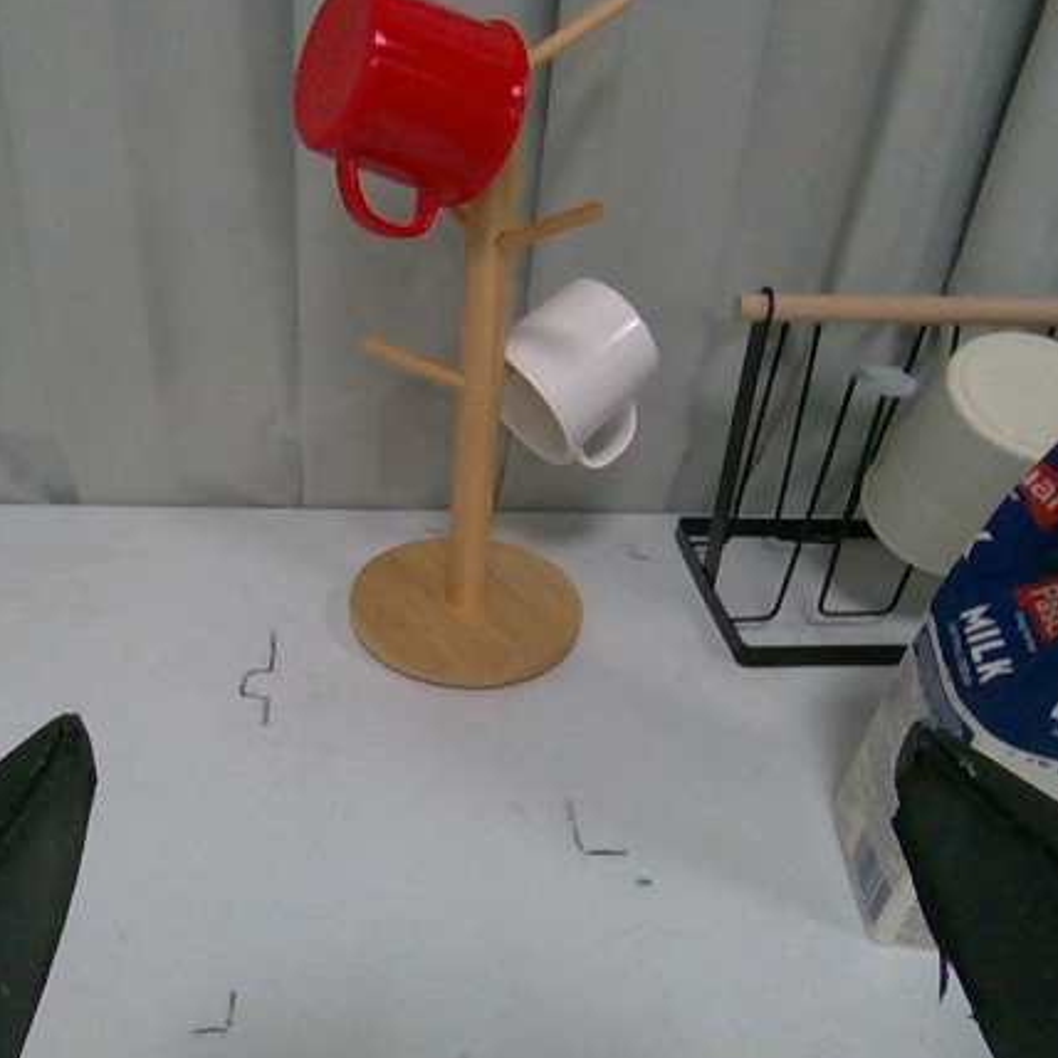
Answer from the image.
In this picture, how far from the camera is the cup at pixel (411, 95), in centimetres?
Around 36.1 cm.
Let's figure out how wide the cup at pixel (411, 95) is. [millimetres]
Maybe 88 mm.
